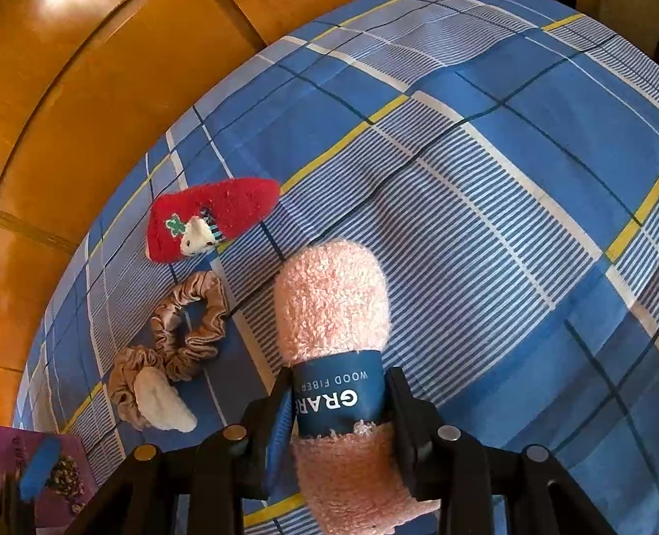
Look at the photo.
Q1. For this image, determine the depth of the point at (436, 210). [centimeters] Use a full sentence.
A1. The distance between the lens and the point at (436, 210) is 14.2 centimeters.

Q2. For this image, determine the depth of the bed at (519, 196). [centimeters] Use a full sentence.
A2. The distance between the lens and the bed at (519, 196) is 12.9 centimeters.

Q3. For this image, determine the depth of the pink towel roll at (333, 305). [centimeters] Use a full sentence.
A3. The distance between the lens and the pink towel roll at (333, 305) is 10.5 centimeters.

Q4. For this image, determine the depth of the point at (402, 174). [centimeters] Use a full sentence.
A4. The distance between the lens and the point at (402, 174) is 15.7 centimeters.

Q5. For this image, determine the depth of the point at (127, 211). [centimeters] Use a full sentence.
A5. The distance between the lens and the point at (127, 211) is 26.7 centimeters.

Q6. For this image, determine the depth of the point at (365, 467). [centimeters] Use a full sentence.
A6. The distance between the lens and the point at (365, 467) is 7.9 centimeters.

